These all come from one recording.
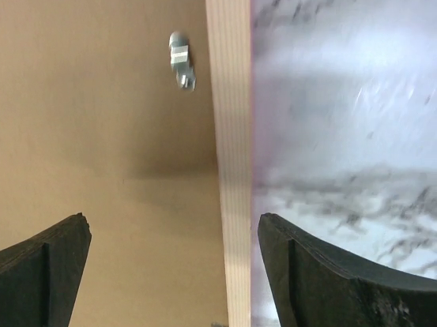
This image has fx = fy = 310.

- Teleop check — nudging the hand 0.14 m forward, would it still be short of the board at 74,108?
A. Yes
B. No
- B.
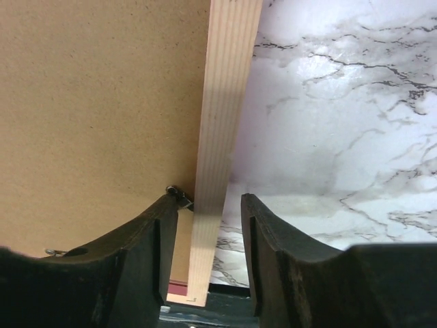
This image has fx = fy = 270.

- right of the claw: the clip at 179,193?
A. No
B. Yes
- A.
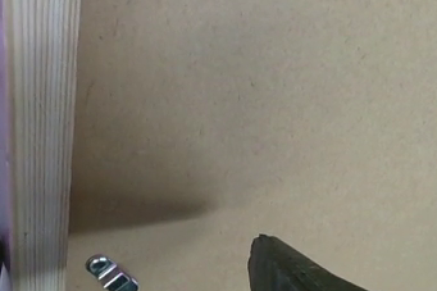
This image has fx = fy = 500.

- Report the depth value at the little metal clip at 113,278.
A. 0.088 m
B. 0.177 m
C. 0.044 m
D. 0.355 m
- B.
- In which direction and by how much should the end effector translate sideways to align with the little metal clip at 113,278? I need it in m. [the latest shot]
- Left: 0.006 m.
